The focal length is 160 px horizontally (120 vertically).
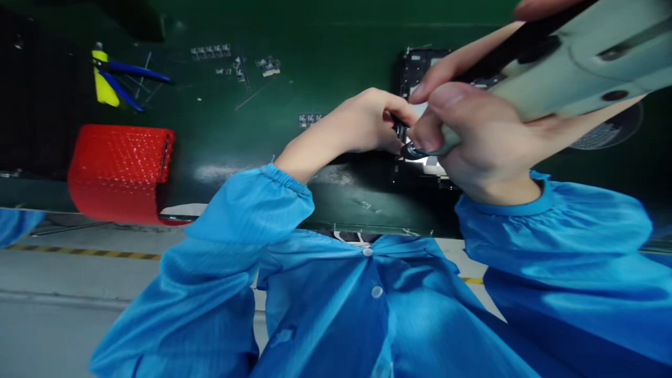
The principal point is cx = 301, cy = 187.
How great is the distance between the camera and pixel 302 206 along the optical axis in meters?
0.176

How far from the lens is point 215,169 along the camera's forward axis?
24.3cm

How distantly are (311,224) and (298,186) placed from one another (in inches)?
4.20

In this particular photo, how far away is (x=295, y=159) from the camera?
152 millimetres

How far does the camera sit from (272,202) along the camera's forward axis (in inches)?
5.76

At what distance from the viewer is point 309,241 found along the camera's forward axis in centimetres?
37.1

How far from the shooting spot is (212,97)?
0.790 ft

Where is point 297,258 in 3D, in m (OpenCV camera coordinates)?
(-0.008, 0.212, 0.368)

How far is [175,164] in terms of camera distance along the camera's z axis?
0.798 feet

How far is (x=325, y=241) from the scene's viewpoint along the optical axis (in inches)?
14.30

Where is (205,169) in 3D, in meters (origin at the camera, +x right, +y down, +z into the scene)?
(-0.142, -0.034, 0.243)

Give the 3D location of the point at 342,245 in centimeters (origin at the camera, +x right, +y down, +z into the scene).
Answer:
(9.0, 16.7, 35.4)

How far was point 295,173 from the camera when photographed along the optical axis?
155mm

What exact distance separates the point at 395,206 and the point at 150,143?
35.4 cm

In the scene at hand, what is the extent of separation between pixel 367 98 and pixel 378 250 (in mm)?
353
